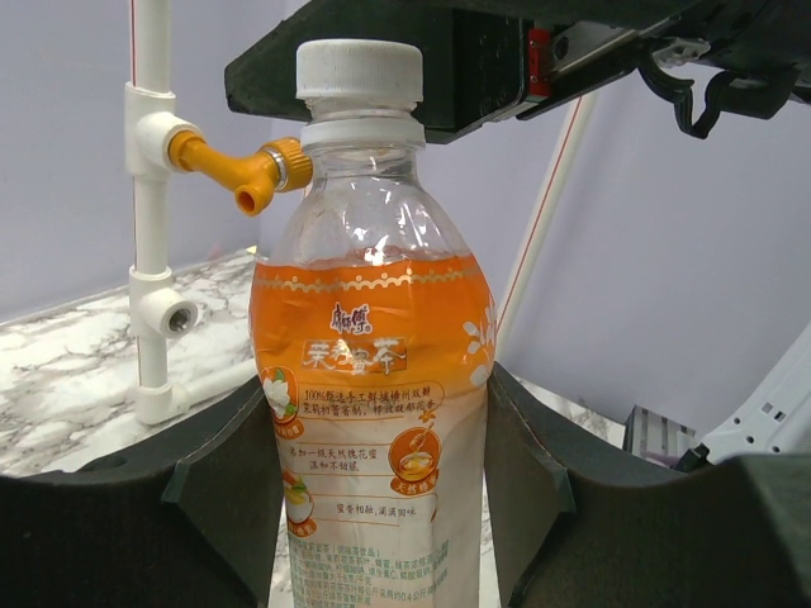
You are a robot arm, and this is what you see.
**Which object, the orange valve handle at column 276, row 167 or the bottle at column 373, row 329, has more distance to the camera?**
orange valve handle

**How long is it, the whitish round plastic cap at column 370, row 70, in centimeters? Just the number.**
2.8

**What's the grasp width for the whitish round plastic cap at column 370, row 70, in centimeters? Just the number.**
1.2

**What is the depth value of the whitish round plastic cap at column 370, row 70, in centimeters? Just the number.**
10.6

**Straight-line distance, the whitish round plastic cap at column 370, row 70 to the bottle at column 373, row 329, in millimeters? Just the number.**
55

